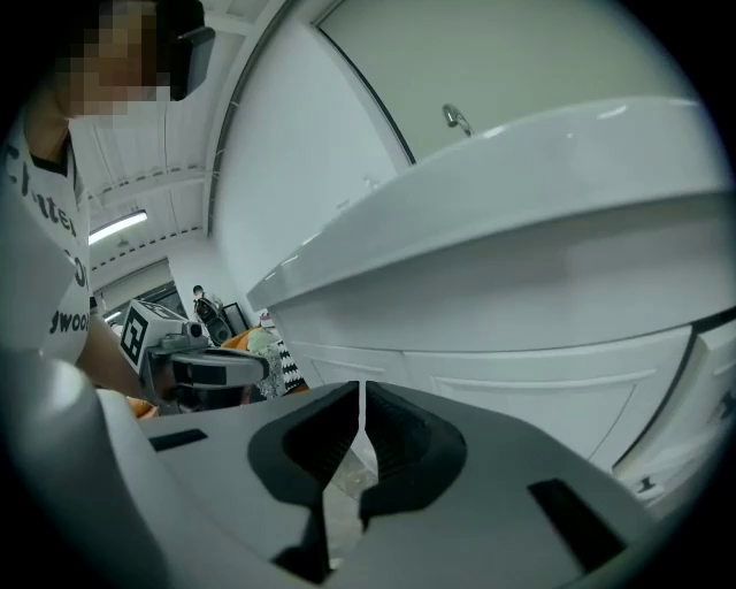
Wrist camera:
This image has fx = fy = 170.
[request] Are the camera and the spot at pixel [428, 267] less than 7 centimeters apart? Format: JSON
[reply] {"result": false}
[request] I want to know how far the spot at pixel [377, 377] is from the camera. Use centimetres. Format: JSON
[reply] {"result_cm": 21.7}
[request] Tell me the distance from the camera to the spot at pixel [308, 372]. Use centimetres. Format: JSON
[reply] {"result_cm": 38.3}
[request] How far from the camera would you say the spot at pixel [305, 367] is? Use centimetres. Format: JSON
[reply] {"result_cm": 38.7}
[request] Depth of the spot at pixel [303, 345] from the viewer? Use centimetres. Format: JSON
[reply] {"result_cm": 33.6}
[request] camera to the spot at pixel [290, 229] distance pls
Use centimetres. Format: JSON
[reply] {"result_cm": 100.9}
